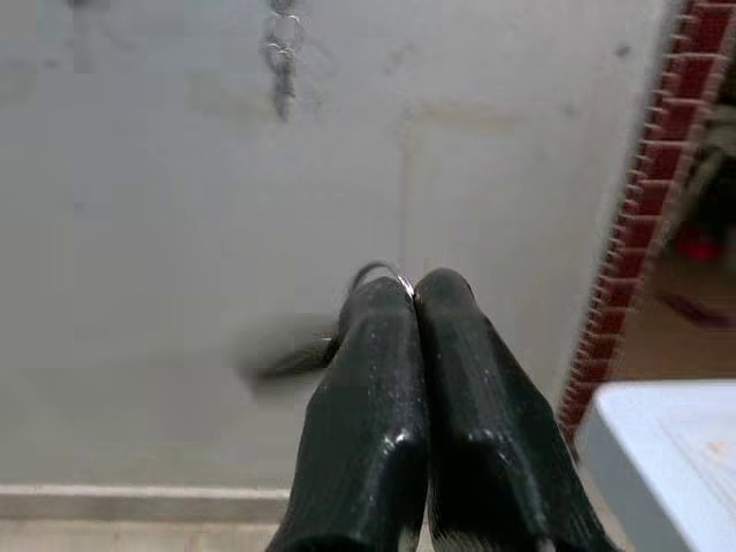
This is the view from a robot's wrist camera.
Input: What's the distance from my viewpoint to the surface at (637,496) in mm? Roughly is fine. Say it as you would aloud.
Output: two hundred thirty-four millimetres
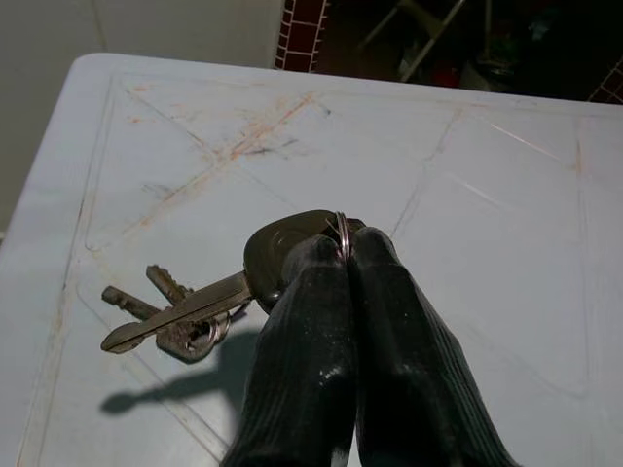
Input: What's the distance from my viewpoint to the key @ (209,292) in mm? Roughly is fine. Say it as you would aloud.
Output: one hundred twenty millimetres
